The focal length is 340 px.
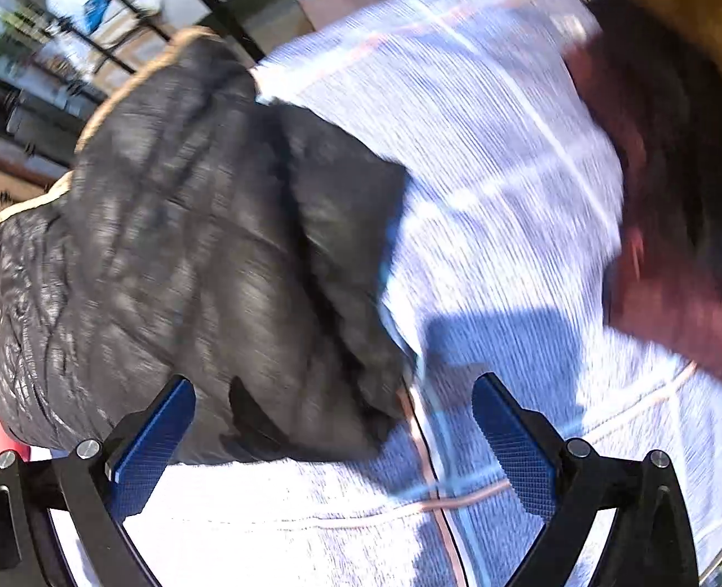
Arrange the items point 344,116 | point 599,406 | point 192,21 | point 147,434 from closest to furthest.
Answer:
point 147,434, point 599,406, point 344,116, point 192,21

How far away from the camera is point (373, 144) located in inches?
8.55

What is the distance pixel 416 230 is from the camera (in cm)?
21.0

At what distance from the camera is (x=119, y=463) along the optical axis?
59mm

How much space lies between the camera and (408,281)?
209mm

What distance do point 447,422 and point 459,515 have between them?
2.67 inches

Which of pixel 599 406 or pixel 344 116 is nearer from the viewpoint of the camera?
pixel 599 406

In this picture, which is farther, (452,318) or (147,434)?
(452,318)

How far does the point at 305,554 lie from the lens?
202mm

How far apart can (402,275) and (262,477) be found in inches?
7.03

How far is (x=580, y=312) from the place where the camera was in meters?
0.175

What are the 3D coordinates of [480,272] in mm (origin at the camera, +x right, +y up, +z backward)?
(72, 12, -196)

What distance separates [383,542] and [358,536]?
19 mm

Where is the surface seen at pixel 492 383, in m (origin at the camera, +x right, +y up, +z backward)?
(0.042, -0.029, -0.100)

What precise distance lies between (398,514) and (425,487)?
1.12 inches

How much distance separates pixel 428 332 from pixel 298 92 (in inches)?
8.33

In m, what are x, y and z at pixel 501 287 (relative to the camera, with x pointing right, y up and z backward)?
(0.084, 0.003, -0.192)

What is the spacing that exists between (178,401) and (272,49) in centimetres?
121.9

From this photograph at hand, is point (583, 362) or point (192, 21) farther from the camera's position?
point (192, 21)

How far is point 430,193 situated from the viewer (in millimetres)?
207

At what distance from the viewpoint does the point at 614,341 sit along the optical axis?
0.166 m

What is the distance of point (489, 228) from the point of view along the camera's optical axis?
195 millimetres

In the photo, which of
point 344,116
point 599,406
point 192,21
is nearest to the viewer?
point 599,406
